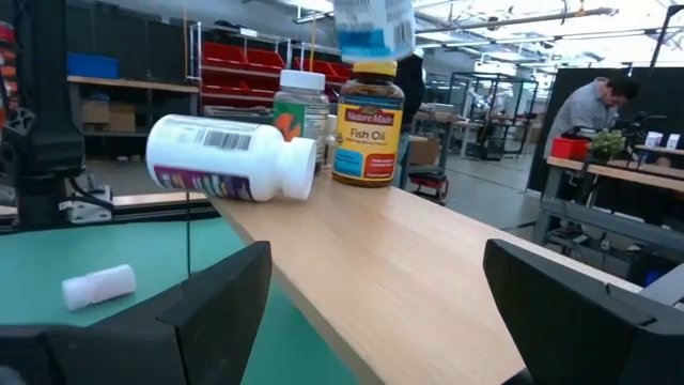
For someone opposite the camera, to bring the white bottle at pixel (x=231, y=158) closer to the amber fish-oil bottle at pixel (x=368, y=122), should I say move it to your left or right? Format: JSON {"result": "left"}
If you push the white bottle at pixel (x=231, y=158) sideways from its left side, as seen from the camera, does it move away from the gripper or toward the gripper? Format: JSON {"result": "toward the gripper"}
